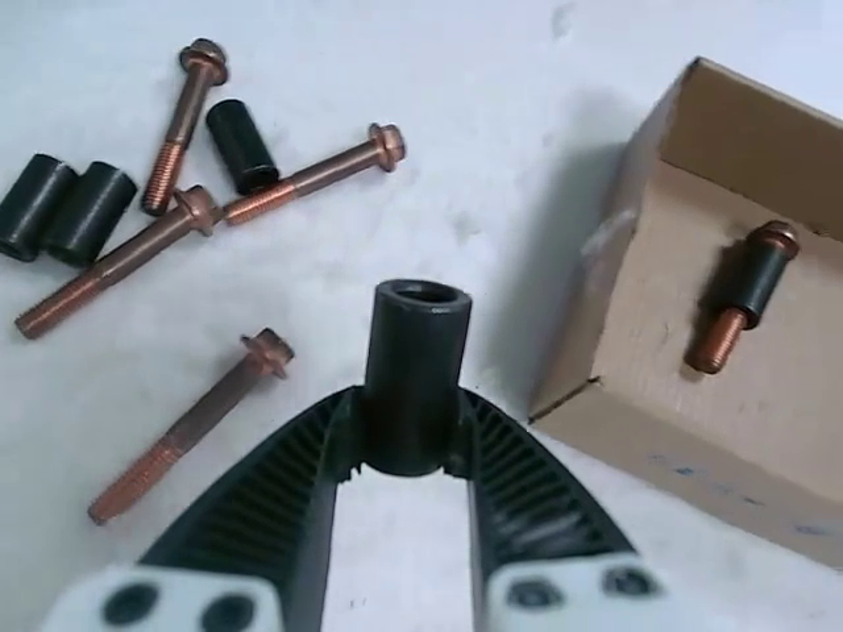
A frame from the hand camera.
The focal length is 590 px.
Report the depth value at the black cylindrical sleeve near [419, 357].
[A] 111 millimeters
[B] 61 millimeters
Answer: A
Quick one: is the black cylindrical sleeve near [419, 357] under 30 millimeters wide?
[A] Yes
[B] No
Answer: A
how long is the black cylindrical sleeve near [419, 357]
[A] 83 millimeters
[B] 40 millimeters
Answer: B
